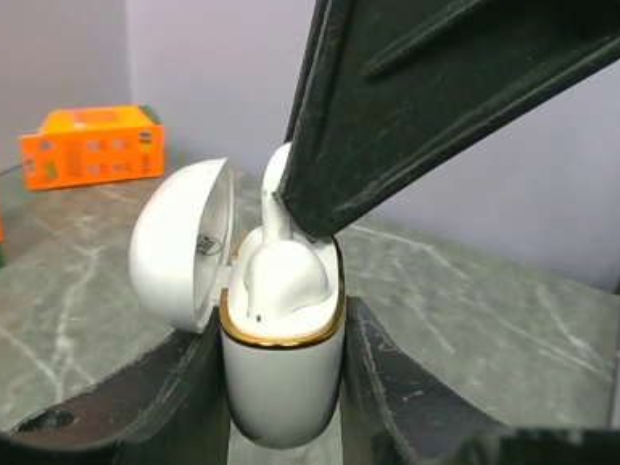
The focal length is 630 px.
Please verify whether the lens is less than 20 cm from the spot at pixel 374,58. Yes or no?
Yes.

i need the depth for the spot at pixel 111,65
I'd say 88.9 cm.

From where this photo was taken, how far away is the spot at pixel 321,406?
Approximately 11.4 cm.

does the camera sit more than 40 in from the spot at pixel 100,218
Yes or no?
No.

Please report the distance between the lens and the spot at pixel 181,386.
Approximately 9.1 cm.

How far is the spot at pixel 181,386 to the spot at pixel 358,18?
8.0 cm

